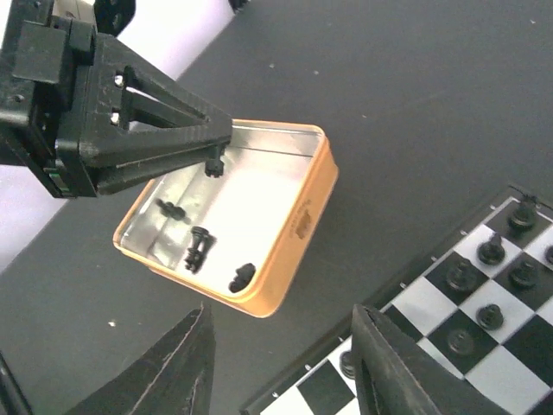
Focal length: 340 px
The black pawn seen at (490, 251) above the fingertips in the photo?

Yes.

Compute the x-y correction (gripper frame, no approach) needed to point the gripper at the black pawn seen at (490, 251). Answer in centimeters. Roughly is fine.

The gripper should go 15 centimeters right and 6 centimeters down.

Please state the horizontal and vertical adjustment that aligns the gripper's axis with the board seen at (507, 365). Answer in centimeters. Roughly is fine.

To center the board seen at (507, 365) on the tool axis, the gripper moves 14 centimeters right and 11 centimeters down.

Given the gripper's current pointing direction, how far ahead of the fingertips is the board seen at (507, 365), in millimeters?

About 75 millimeters, forward only.

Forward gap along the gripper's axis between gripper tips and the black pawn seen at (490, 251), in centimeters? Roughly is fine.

That'd be 13 centimeters.

